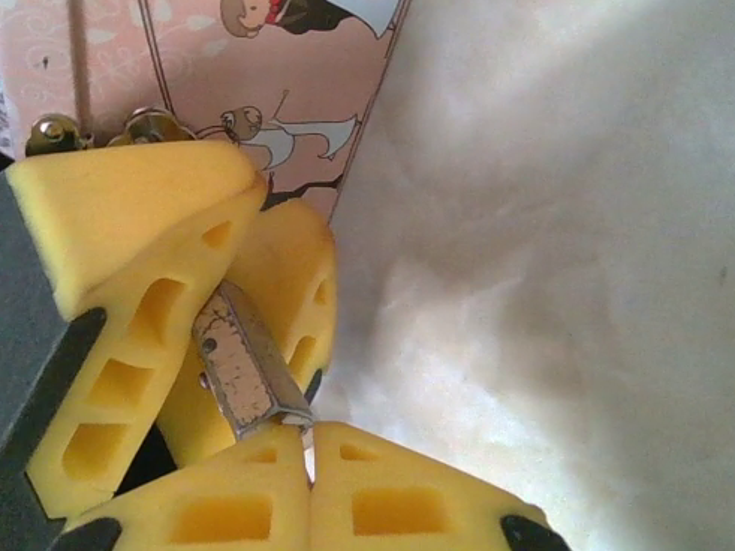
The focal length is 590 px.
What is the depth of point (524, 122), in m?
0.099
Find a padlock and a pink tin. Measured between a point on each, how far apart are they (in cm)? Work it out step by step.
Padlock: at (237, 372), depth ≈ 9.3 cm
Pink tin: at (198, 0), depth ≈ 11.7 cm
Gap in the image plane ≈ 6.9 cm
Depth gap = 11.7 − 9.3 = 2.4 cm
Straight-line distance = √(gap in the image plane² + depth gap²) = √(6.9² + 2.4²) = 7.3 cm
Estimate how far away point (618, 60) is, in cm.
8.0
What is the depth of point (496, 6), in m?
0.103
